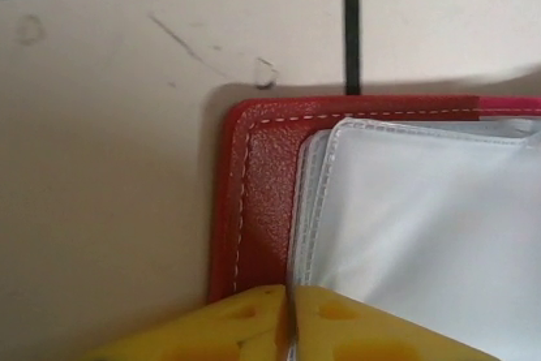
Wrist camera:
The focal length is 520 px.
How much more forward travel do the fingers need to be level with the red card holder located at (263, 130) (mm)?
6 mm
